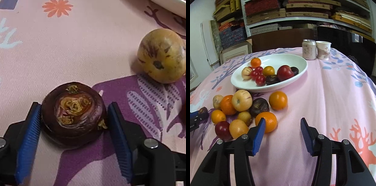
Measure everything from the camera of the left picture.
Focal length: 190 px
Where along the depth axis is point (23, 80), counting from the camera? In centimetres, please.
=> Roughly 14.0 centimetres.
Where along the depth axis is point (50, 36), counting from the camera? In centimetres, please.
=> Roughly 16.4 centimetres.
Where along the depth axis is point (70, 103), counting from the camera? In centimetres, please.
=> Roughly 11.0 centimetres.
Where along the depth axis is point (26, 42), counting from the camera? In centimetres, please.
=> Roughly 15.8 centimetres.
